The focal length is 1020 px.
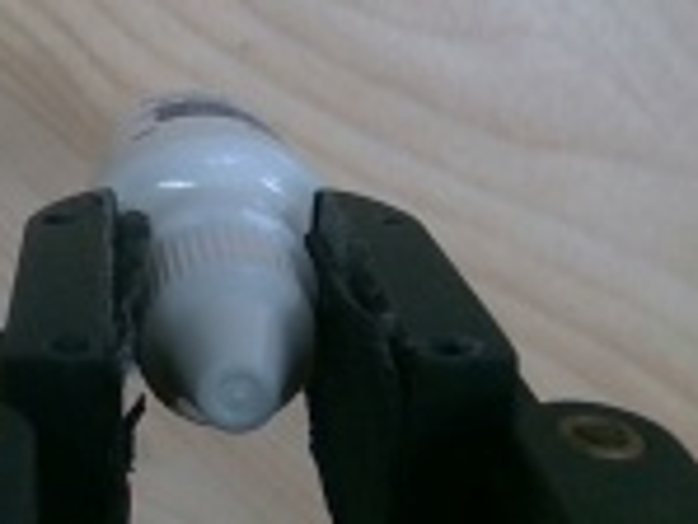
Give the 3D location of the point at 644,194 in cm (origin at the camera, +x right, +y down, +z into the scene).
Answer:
(6.4, -1.6, 24.7)

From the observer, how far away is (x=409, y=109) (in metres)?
0.232

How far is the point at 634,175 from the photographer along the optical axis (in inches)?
9.68

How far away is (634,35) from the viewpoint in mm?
237

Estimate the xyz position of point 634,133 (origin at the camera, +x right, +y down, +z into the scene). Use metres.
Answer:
(0.061, -0.029, 0.243)

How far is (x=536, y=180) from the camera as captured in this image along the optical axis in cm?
24.2

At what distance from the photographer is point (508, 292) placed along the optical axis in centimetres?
24.8

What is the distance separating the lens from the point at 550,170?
0.794 feet

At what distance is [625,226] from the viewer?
24.9 cm

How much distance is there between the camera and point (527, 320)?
25.0cm
